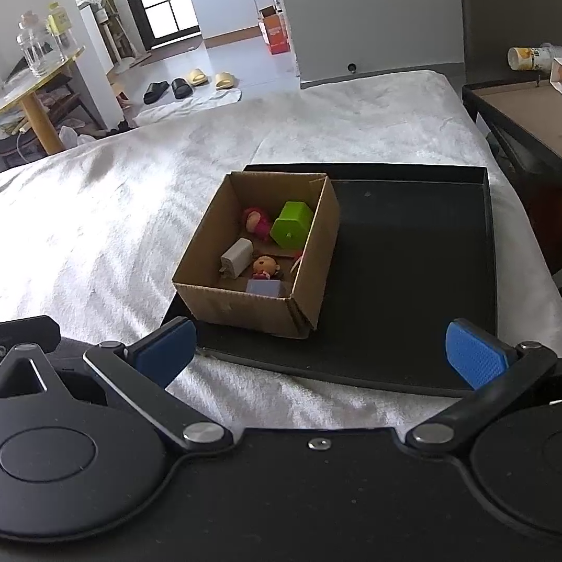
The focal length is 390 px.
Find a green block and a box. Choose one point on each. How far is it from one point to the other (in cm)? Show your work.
Green block: at (289, 229), depth ~ 48.6 cm
Box: at (217, 298), depth ~ 39.6 cm
Gap in the image plane ~ 10.3 cm
Depth gap = 48.6 - 39.6 = 9.0 cm
Straight-line distance = sqrt(gap in the image plane**2 + depth gap**2) = sqrt(10.3**2 + 9.0**2) = 13.7 cm
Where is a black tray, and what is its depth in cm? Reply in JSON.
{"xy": [406, 218], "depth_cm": 53.3}
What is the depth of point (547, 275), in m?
0.44
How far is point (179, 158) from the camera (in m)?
0.74
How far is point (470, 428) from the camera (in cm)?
6.0
